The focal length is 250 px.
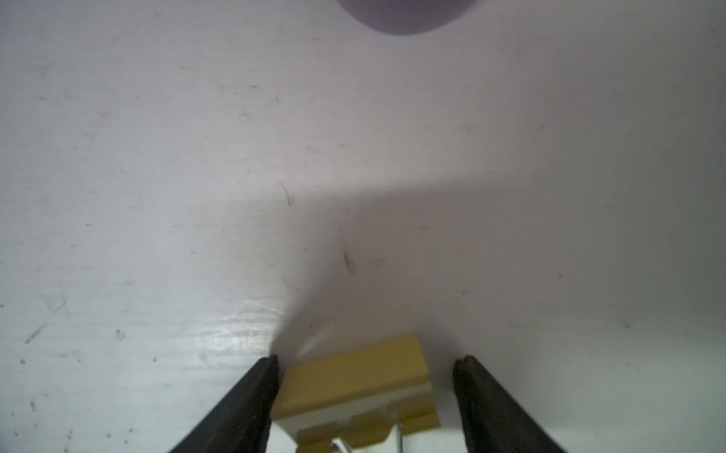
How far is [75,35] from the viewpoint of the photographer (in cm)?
8.1

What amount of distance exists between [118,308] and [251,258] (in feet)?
0.168

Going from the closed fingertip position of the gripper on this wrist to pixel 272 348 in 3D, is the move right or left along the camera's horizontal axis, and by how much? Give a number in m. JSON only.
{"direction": "left", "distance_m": 0.035}

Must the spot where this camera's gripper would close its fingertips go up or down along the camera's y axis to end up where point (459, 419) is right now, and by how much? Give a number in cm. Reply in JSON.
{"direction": "down", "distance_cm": 2.0}

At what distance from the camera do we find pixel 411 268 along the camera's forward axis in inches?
3.63

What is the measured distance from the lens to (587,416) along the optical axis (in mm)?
99

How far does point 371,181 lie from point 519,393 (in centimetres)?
9.5

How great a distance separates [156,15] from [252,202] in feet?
0.202

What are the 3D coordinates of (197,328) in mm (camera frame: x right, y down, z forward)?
(-61, 36, 93)

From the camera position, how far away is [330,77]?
83 millimetres

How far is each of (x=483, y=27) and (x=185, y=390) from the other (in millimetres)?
160

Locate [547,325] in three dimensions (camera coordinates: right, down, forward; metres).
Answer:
(0.069, 0.035, 0.095)

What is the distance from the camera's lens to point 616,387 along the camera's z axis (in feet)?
0.320

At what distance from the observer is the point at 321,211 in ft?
0.291

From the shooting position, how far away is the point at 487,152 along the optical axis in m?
0.087

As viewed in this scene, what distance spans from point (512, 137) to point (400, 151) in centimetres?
3.8

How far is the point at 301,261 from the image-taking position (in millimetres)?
91

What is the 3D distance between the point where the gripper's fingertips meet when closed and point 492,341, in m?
0.049

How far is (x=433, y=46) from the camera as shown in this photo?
0.273 feet

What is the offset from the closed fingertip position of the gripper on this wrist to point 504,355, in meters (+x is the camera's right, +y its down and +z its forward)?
(0.053, -0.004, 0.001)

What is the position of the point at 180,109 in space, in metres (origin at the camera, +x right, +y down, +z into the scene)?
(-0.060, -0.035, 0.083)
